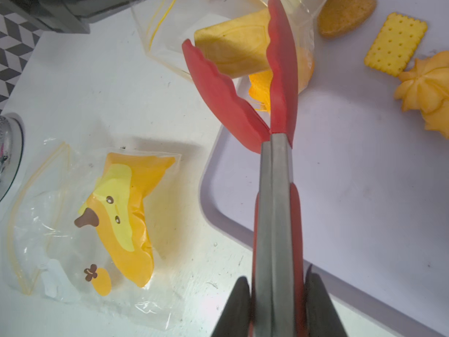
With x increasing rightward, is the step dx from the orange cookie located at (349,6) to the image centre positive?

No

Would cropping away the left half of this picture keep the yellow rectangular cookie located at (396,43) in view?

Yes

